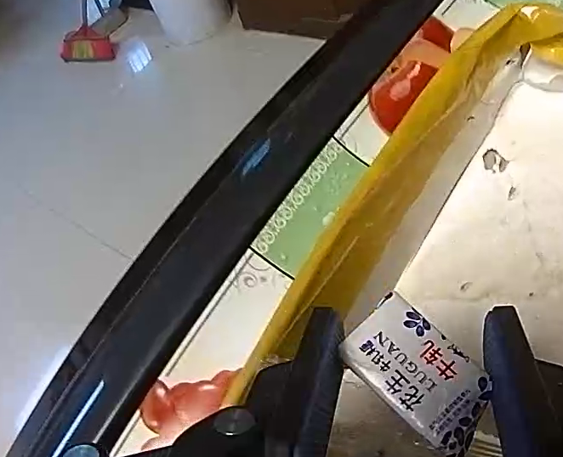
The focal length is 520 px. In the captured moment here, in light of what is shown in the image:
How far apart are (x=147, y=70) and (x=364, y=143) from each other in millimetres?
1739

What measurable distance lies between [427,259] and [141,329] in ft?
0.365

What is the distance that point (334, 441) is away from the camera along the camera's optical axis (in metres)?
0.118

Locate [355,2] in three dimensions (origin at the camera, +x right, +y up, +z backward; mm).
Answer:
(194, 659, -1427)

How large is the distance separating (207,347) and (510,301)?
107 mm

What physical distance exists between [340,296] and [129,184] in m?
1.382

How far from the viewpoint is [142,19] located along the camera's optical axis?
2053 millimetres

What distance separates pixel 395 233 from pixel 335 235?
0.108ft

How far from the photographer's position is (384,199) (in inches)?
6.23

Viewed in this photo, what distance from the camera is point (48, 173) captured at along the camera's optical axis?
162.1cm

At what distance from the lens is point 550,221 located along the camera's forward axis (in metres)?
0.175

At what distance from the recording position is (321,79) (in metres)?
0.251

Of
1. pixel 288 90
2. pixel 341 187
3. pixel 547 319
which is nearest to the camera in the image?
pixel 547 319

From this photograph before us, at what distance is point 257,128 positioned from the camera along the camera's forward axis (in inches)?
10.23

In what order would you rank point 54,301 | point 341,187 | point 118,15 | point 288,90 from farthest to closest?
point 118,15
point 54,301
point 288,90
point 341,187

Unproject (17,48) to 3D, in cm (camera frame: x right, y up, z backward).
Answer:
(-143.4, 87.1, -238.8)

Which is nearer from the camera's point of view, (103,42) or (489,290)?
(489,290)

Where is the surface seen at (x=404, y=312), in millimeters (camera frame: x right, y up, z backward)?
(26, -19, -112)

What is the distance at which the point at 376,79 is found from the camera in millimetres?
234

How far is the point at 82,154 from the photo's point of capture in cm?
161.9

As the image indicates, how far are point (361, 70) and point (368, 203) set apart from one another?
11.3 cm

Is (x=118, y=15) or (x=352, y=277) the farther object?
(x=118, y=15)
